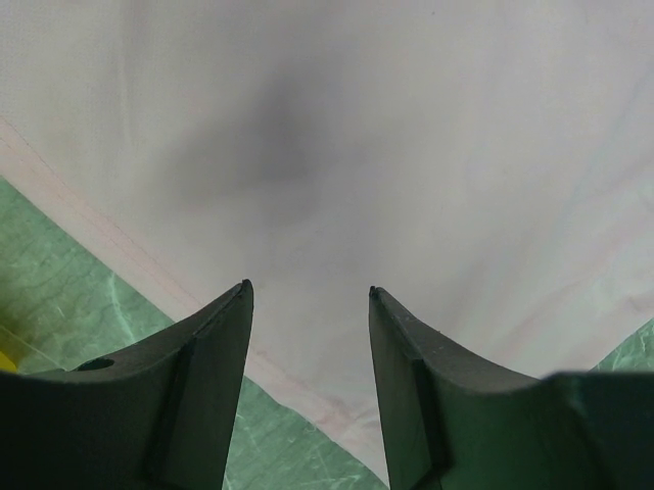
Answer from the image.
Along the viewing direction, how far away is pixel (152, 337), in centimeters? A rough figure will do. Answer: about 9cm
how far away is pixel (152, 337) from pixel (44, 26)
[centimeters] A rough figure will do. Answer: about 14cm
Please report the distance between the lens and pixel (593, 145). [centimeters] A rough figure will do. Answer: about 24cm
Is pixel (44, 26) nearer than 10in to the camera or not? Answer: yes
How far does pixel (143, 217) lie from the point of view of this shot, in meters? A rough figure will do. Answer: about 0.19m
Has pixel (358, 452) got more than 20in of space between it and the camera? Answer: no
